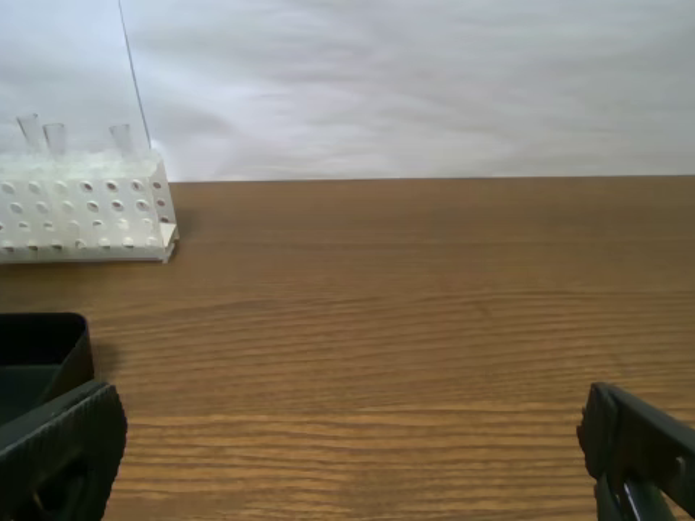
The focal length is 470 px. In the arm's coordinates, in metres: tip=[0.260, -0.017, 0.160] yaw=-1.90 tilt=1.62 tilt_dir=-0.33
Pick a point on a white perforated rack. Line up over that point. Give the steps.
White perforated rack: pixel (62, 214)
Spot straight below the gripper: below the picture
Error right in the picture ≈ -0.281 m
Error up in the picture ≈ 0.300 m
Picture right, in the arm's axes = (cos(yaw), sin(yaw)) = (cos(-1.90), sin(-1.90)) = (-0.323, -0.946)
Picture up, in the arm's axes = (-sin(yaw), cos(yaw)) = (0.946, -0.323)
Move = error right × picture right + error up × picture up = -0.281 × (-0.323, -0.946) + 0.300 × (0.946, -0.323) = (0.375, 0.169) m
New position = tip + move = (0.260, -0.017) + (0.375, 0.169) = (0.635, 0.152) m
Length of the move = √(0.375² + 0.169²) = 0.411 m
Lined up to begin with (within 0.02 m)? 0.411 ≥ 0.02, so no
